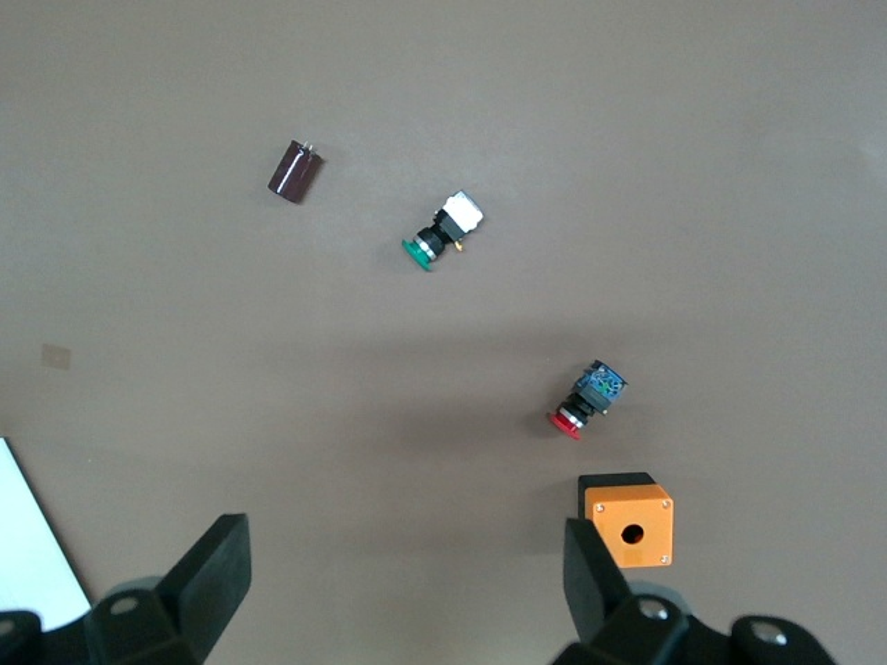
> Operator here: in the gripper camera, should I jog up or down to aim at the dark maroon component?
up
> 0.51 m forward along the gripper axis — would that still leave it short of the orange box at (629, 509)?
no
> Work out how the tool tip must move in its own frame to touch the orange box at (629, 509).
right: 0.189 m, then down: 0.147 m, then forward: 0.331 m
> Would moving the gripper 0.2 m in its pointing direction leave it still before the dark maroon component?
yes
